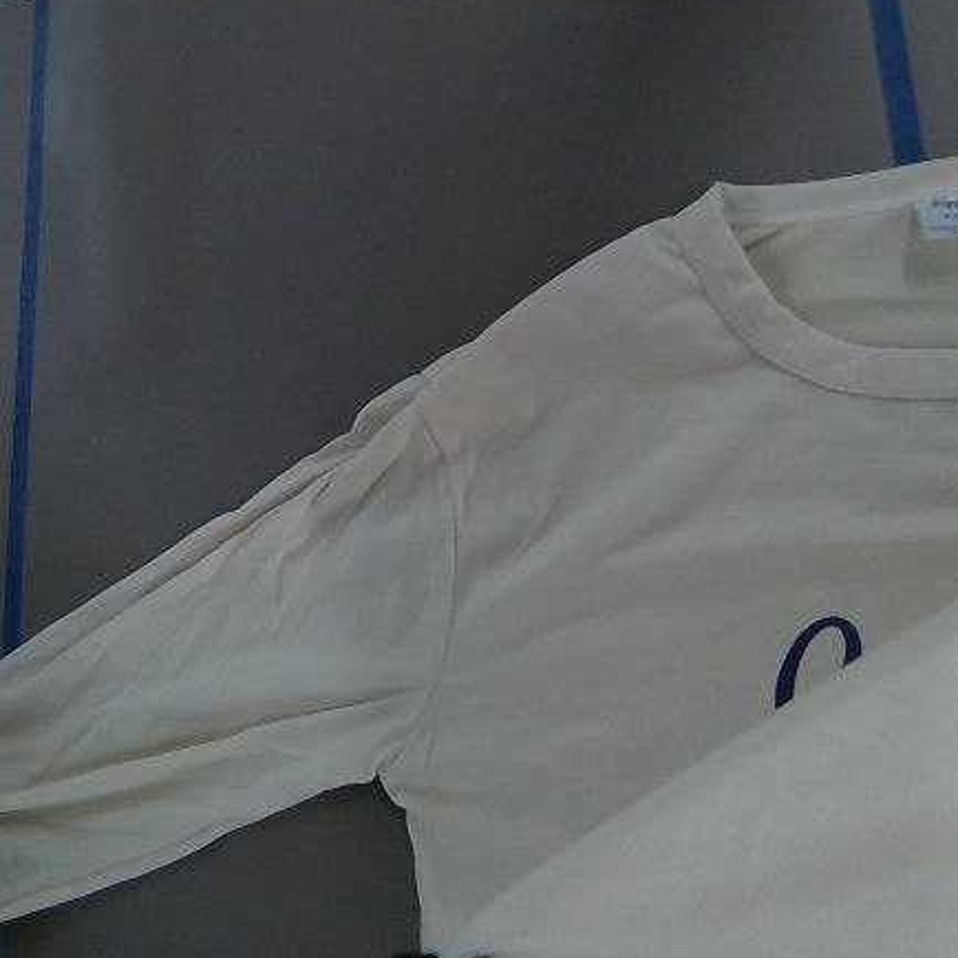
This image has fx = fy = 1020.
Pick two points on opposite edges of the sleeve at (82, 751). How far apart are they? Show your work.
Actual size ≈ 11.9 cm
Opposite edges: (14, 653), (160, 863)
Size in pixels = √((160 − 14)² + (863 − 653)²) = 256 px
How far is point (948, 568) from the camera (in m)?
0.335
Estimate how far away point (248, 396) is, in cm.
45.9
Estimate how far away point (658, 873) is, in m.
0.201
